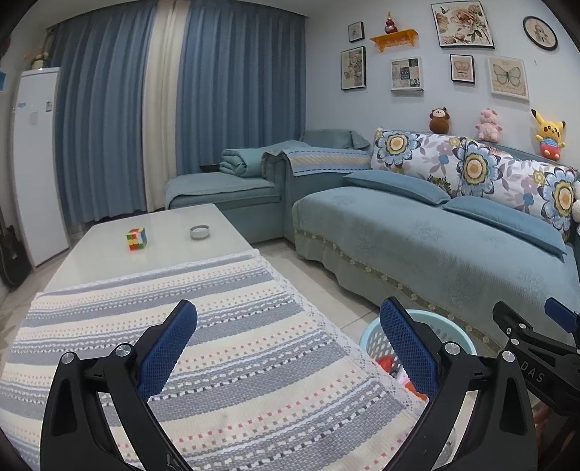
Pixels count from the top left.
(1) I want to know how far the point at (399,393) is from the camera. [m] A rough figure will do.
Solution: Roughly 0.23 meters.
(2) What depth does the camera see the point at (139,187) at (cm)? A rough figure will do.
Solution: Roughly 184 centimeters.
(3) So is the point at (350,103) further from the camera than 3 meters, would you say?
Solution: No.
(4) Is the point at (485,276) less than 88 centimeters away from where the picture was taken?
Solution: Yes.
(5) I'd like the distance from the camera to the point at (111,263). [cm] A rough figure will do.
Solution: Roughly 54 centimeters.
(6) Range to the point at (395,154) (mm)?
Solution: Roughly 1301 millimeters.
